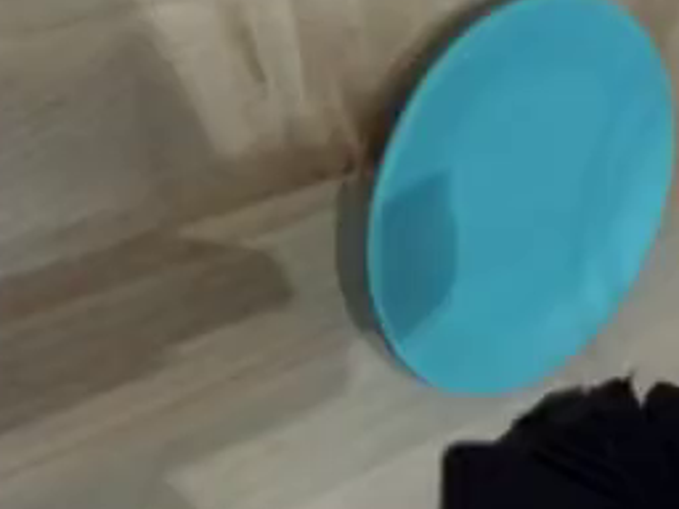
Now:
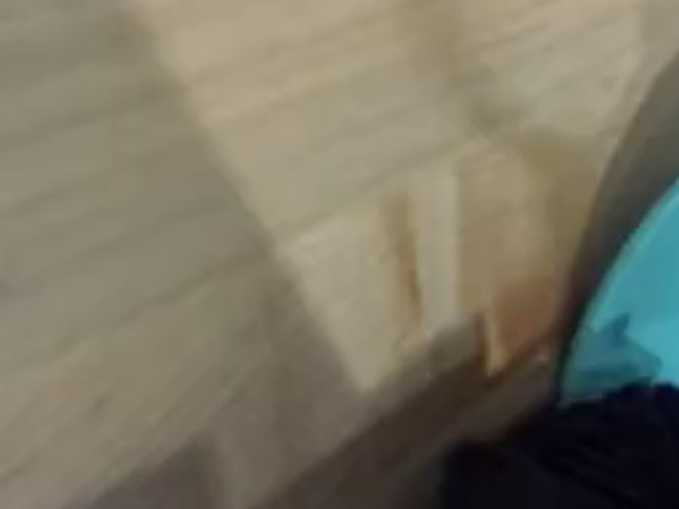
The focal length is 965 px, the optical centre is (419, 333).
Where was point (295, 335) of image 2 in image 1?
[153, 76]
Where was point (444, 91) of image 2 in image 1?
out of view
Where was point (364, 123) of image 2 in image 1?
out of view
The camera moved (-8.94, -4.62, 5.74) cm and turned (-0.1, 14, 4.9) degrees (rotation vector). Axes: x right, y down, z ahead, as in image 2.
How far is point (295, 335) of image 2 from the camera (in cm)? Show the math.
Match in image 1: (153, 76)
Lens distortion: small
With the camera's turn undone = (153, 76) rotated by (0.1, -14, -4.9) degrees = (-150, 83)
Shift in x = -150 - 295 = -445 px
Pixels from centre = -150 - 419 = -569 px
Depth = (focal length * move right - pixels from centre * move ahead) / shift = (965 * (-8.94) - (-569) * 5.74) / (-445) = (-8627.1 - (-3266.06)) / (-445) = -5361.04 / (-445) = 12.0 cm
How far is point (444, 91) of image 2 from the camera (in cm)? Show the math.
Match in image 1: out of view, so can't triangulate
Depth: about 12.9 cm
